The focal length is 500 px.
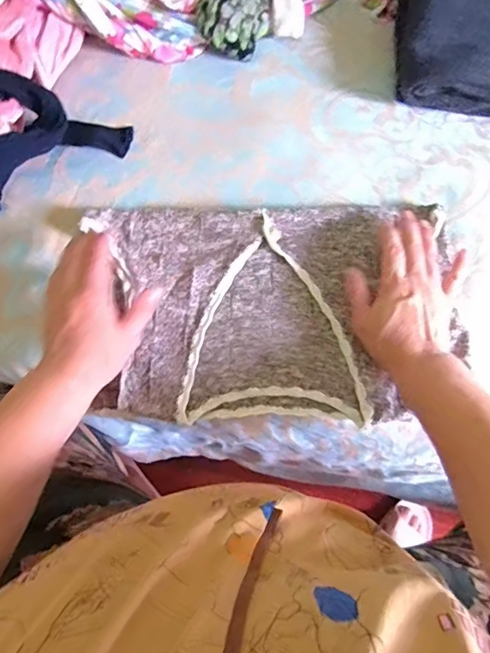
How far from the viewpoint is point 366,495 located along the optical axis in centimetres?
109.9

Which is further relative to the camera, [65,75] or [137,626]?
[65,75]

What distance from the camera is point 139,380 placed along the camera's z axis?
1.754 ft

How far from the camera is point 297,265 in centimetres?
55.1

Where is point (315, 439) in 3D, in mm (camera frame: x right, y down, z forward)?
(79, 127, 566)

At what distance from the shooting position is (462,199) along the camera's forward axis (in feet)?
1.924

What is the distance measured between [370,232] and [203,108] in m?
0.260

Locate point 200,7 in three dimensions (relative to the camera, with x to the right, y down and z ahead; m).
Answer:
(-0.055, -0.393, 0.621)

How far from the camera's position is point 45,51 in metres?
0.612

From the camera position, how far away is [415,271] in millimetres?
496

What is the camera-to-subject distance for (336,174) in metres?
0.601

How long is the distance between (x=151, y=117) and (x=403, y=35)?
32.8 cm

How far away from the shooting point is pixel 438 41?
1.933ft

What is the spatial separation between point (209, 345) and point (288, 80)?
1.189ft

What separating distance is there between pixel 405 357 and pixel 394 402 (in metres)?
0.069

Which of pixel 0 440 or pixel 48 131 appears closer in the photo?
pixel 0 440

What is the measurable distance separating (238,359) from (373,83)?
1.304ft

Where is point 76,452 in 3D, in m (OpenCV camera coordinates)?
(-0.202, 0.151, 0.601)

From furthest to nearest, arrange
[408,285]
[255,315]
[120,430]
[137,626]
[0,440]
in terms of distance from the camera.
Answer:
[120,430]
[255,315]
[408,285]
[0,440]
[137,626]

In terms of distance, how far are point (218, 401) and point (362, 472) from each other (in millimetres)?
231

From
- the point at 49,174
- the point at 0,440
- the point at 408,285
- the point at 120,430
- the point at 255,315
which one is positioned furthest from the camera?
the point at 120,430

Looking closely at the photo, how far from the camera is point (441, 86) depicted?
1.938 feet

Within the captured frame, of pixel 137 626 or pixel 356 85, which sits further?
pixel 356 85
